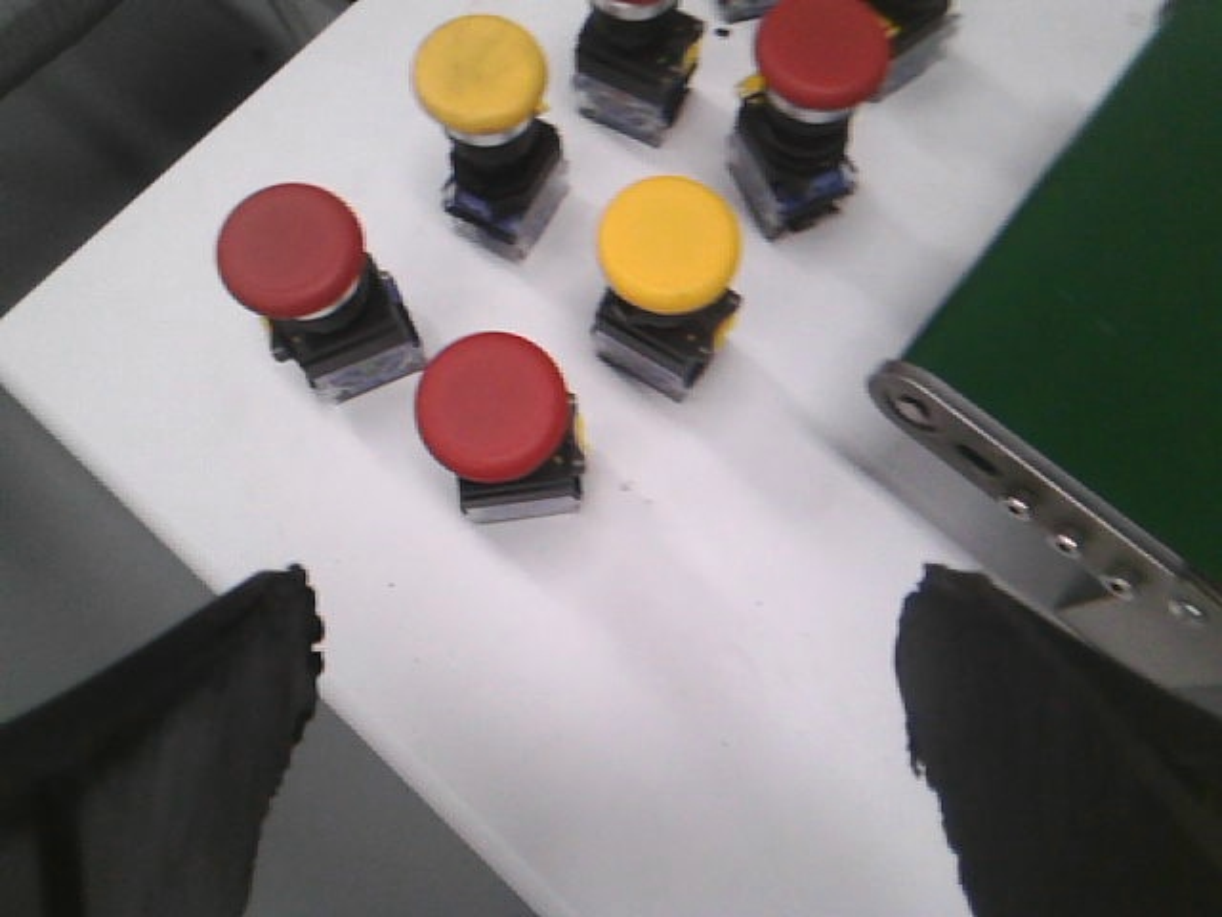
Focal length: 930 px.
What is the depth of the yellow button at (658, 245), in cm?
23.7
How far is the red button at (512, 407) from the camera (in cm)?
22.8
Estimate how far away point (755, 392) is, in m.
0.31
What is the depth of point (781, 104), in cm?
26.5
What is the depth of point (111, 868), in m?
0.07
